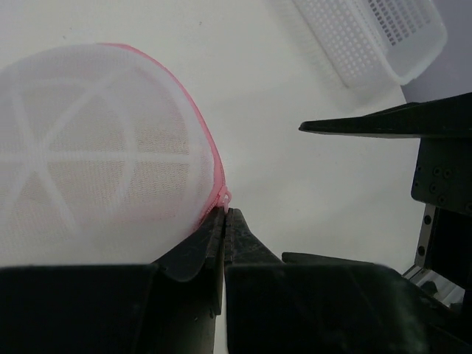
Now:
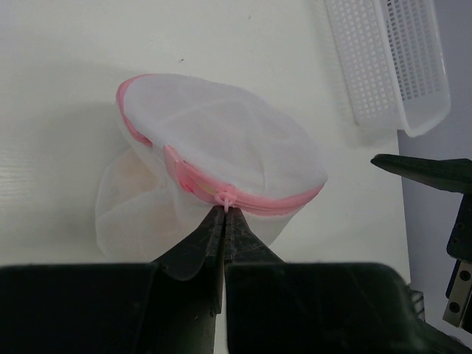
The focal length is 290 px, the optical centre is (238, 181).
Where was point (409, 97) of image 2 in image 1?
[400, 39]
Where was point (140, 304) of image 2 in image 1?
on the gripper
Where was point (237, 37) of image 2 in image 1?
[194, 46]
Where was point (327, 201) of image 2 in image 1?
[333, 174]
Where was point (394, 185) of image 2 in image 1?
hidden
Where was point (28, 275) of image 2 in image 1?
on the gripper
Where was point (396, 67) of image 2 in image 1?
[377, 12]
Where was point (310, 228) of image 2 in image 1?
[320, 206]
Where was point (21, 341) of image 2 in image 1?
on the gripper
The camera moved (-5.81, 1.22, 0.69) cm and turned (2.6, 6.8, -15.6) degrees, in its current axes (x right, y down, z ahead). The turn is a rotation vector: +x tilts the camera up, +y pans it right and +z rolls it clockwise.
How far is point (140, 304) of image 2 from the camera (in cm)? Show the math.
Same point in image 1: it moves with the camera, so can't triangulate
Depth by eye ~ 3.2 cm
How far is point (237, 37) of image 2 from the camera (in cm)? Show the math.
Same point in image 1: (194, 46)
Lens distortion: small
Corrected for the turn = (194, 46) rotated by (-2.6, -6.8, 15.6) degrees = (196, 48)
Shift in x = 196 - 237 = -41 px
Pixels from centre = 196 - 238 = -42 px
Depth = (focal length * move right - pixels from centre * move ahead) / shift = (290 * (-5.81) - (-42) * 0.69) / (-41) = (-1684.9 - (-28.98)) / (-41) = -1655.92 / (-41) = 40.4 cm
